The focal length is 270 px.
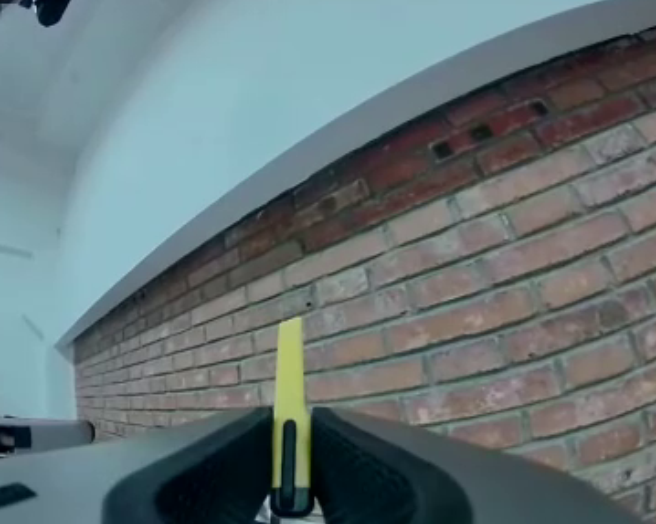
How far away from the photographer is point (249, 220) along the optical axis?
0.680 metres

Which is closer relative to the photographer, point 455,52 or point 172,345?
point 455,52

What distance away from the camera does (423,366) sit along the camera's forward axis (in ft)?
1.343

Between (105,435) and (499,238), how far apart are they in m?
1.698

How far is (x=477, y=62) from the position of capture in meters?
0.357

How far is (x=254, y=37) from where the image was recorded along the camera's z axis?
25.07 inches

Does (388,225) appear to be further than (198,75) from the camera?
No

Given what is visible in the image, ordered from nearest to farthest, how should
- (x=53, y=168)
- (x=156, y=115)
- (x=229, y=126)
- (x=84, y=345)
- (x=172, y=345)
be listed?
(x=229, y=126), (x=172, y=345), (x=156, y=115), (x=84, y=345), (x=53, y=168)

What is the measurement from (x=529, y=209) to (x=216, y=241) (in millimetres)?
715

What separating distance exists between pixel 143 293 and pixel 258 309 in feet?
2.093

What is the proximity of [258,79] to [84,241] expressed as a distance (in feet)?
4.149

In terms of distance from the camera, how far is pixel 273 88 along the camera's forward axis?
52.7 centimetres

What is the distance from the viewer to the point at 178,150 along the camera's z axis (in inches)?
27.35

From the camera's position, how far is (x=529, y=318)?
1.150 feet

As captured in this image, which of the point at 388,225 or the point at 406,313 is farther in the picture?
the point at 388,225

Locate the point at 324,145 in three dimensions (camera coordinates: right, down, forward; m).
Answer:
(-0.004, -0.209, 0.474)

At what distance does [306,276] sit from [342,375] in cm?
20.7

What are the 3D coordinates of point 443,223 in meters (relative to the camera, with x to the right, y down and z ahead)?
(0.191, -0.064, 0.445)

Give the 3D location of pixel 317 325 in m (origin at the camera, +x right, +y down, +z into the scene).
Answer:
(-0.020, 0.123, 0.519)

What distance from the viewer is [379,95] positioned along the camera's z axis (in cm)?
39.6

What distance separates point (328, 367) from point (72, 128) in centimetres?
280.2

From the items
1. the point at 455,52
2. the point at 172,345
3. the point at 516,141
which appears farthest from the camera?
the point at 172,345

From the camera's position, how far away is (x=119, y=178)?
97.2 centimetres
